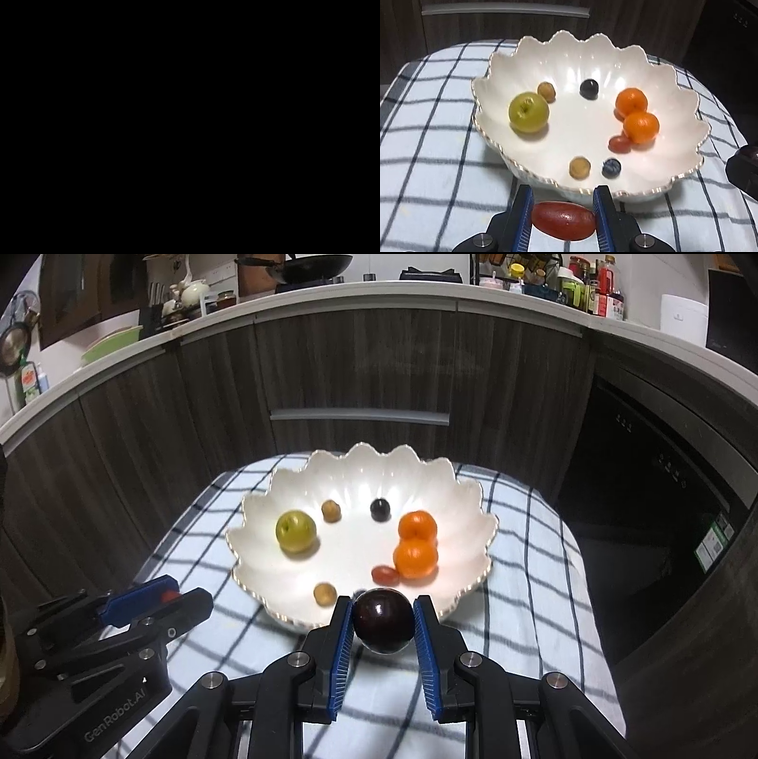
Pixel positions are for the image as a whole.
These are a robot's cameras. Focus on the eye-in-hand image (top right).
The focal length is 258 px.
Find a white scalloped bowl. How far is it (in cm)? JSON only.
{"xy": [666, 90], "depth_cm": 35.2}
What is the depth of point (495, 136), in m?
0.26
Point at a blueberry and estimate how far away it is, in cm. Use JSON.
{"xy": [611, 167], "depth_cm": 27.9}
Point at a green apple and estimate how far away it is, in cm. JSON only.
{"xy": [528, 112], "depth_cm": 28.8}
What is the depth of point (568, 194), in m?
0.21
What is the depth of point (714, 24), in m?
0.70
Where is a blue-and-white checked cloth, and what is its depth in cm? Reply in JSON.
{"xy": [419, 161], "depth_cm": 27.0}
